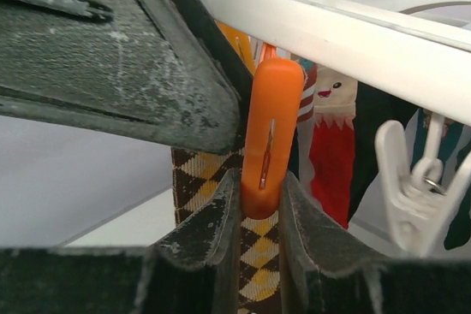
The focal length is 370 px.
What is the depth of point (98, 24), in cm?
7.7
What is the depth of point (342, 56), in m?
0.117
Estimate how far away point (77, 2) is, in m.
0.076
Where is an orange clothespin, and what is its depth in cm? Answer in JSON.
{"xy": [278, 82], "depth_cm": 11.2}
